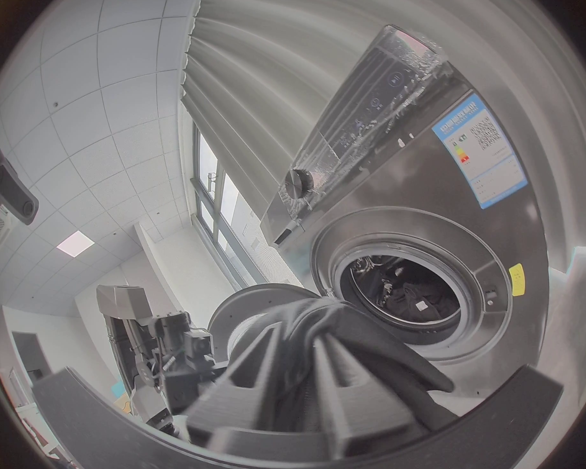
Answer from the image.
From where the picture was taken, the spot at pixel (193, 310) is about 3.0 m away.
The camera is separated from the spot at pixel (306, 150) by 0.3 m.
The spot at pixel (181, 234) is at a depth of 3.6 m.
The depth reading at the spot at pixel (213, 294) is 3.3 m.
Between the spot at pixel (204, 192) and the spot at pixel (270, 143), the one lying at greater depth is the spot at pixel (204, 192).
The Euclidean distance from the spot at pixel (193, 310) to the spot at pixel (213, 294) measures 0.6 m.
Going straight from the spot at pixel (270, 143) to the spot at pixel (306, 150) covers 0.7 m.
